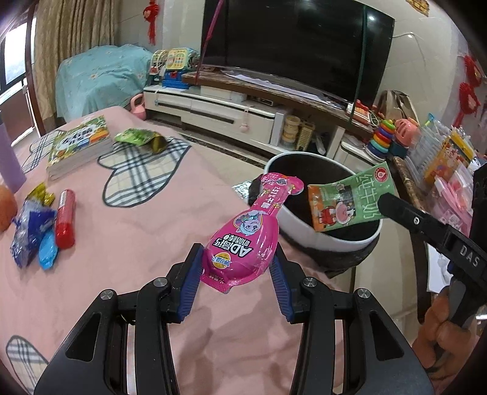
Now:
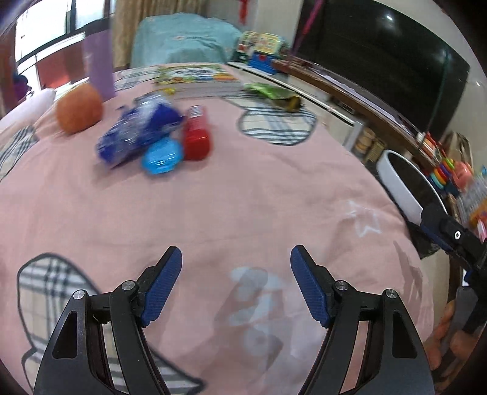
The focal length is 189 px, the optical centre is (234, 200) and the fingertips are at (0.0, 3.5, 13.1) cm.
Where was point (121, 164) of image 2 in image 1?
[30, 261]
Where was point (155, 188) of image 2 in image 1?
[48, 280]
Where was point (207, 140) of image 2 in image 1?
[66, 233]
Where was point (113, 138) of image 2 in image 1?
[15, 248]
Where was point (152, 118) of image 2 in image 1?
[28, 226]
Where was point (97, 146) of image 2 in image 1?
[12, 253]
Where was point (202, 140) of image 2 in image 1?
[62, 235]
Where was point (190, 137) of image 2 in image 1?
[57, 232]
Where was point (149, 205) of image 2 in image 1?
[47, 294]
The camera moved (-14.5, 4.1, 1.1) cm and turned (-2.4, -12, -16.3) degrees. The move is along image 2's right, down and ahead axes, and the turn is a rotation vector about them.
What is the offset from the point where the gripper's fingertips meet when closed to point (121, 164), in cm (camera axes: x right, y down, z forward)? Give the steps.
In image 1: (30, 261)
Lens distortion: too large to triangulate
Depth by eye ~ 18.5 cm
Right of the camera ~ -12.9 cm
Down from the camera ~ -4.2 cm
From the fingertips = (right, down, depth) - fingertips = (-12.9, -4.2, 18.5) - (0.0, 3.5, 13.1) = (-12.9, -7.7, 5.4) cm
Between the fingers? no
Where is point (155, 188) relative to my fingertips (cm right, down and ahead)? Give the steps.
In image 1: (48, 280)
Lens distortion: too large to triangulate
Depth by eye ~ 17.1 cm
Right of the camera ~ -7.7 cm
Down from the camera ~ -1.2 cm
From the fingertips = (right, down, depth) - fingertips = (-7.7, -1.2, 17.1) - (0.0, 3.5, 13.1) = (-7.7, -4.7, 4.0) cm
Between the fingers? no
